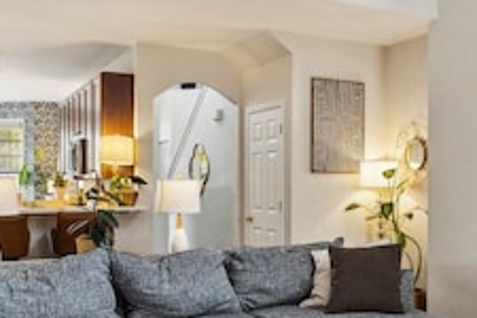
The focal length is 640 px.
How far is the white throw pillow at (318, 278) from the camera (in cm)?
378.5
